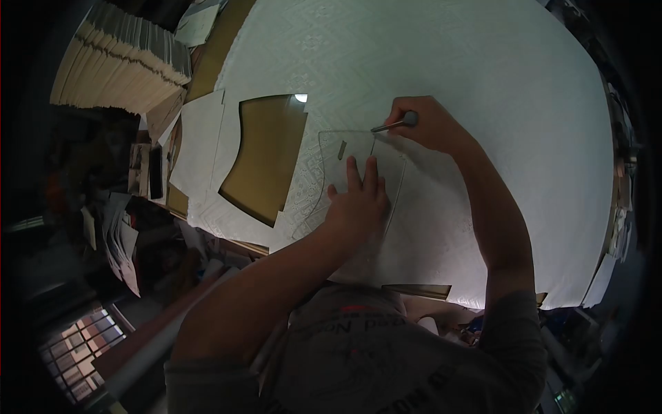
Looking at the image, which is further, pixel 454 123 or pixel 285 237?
pixel 285 237

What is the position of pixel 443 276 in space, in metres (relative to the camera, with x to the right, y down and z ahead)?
(0.244, 0.157, 0.378)

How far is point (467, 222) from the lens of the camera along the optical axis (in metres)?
0.360

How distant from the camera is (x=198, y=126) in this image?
440 mm

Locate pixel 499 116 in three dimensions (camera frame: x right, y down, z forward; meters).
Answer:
(0.380, -0.189, 0.324)

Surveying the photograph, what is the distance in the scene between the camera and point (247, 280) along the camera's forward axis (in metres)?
0.224

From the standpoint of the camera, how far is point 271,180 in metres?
0.421

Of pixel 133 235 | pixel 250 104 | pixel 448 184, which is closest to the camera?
pixel 448 184

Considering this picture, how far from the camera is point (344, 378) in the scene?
0.192 m

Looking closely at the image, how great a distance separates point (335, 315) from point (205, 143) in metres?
0.476

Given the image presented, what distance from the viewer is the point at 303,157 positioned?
0.405m

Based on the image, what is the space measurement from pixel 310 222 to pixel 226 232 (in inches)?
8.31

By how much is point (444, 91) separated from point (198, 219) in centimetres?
63.3

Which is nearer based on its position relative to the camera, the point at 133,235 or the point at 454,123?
the point at 454,123

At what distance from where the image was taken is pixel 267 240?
43.7 centimetres

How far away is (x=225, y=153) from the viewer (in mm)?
433

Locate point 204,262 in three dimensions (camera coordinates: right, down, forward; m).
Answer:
(-1.062, 0.522, 1.547)

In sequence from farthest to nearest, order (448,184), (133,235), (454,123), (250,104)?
1. (133,235)
2. (250,104)
3. (448,184)
4. (454,123)

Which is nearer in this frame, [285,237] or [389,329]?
[389,329]

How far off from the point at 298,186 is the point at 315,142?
9.1 cm

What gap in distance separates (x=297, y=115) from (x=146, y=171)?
56.3 cm

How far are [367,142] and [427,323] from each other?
148.7 cm

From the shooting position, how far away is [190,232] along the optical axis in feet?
5.055
